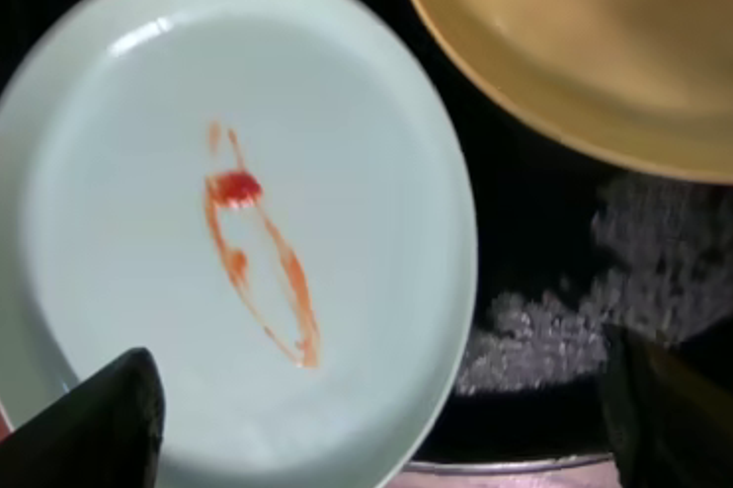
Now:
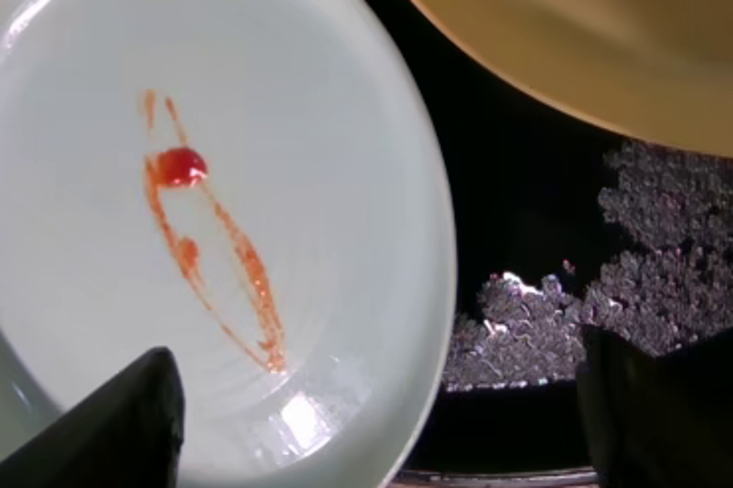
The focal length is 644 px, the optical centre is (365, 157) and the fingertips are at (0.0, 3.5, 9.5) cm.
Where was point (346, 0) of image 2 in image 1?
[396, 57]
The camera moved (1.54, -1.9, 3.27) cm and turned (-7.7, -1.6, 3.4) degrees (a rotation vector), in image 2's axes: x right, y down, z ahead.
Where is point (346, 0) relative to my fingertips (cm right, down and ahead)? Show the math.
Same point in image 1: (396, 57)
Lens distortion: small
Without the rotation = (396, 57) rotated by (7.7, 1.6, -3.4) degrees = (406, -37)
Parallax in x = 406 − 346 = 60 px
Pixels from centre = 406 − 365 = 41 px
Depth = (focal length × move right − pixels from centre × move ahead) / parallax = (644 × 1.54 − 41 × 3.27) / 60 = (991.76 − 134.07) / 60 = 857.69 / 60 = 14.3 cm
Right of the camera = (x − centre x) × depth / focal length = (346 − 365) × 14.3 / 644 = -0.4 cm
Down from the camera = (y − centre y) × depth / focal length = (0 − 157) × 14.3 / 644 = -3.5 cm
From the fingertips = (right, down, depth) − fingertips = (-0.4, -3.5, 14.3) − (0.0, 3.5, 9.5) = (-0.4, -7.0, 4.8) cm
Between the fingers? no
